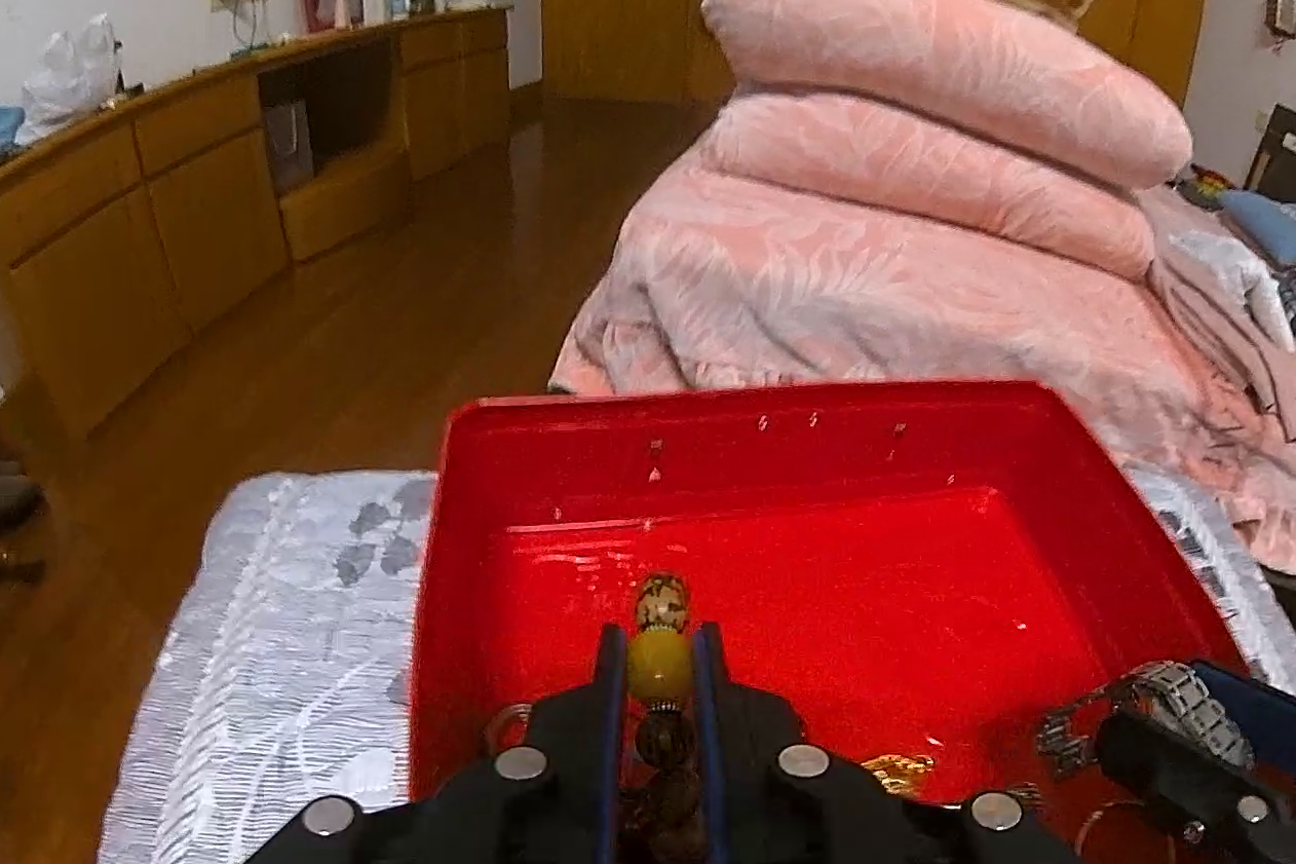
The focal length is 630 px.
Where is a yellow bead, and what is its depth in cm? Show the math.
Pixel: (659, 664)
Edge pixels: (659, 628), (659, 702)
Size in pixels = 702 - 628 = 74 px
Actual size ≈ 1.4 cm
Distance = focal length * actual size / size in pixels = 630 * 1.4 / 74 = 11.9 cm
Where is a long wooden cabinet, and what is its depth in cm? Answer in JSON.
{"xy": [196, 212], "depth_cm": 105.0}
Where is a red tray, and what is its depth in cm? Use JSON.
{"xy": [865, 437], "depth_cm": 24.5}
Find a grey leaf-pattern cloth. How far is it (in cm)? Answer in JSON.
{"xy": [267, 683], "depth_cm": 19.2}
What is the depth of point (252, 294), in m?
1.37
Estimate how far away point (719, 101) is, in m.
3.06
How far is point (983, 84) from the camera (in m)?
0.55
